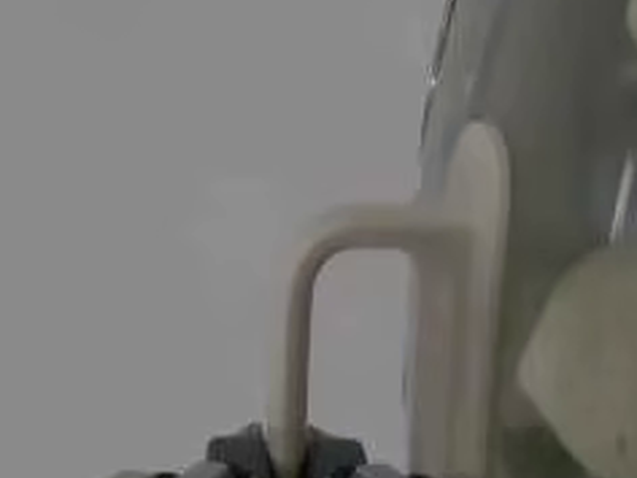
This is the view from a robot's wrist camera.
How far does point (44,1) lie from the point of view of this shot? Measure in centimetres. 43.0 cm.
How far does point (184,263) lie from the point of view of this shot? Measure in centimetres. 48.0 cm.
Work out how far point (168,176) is from the camera's viewpoint. Measure in centimetres. 46.6 cm.
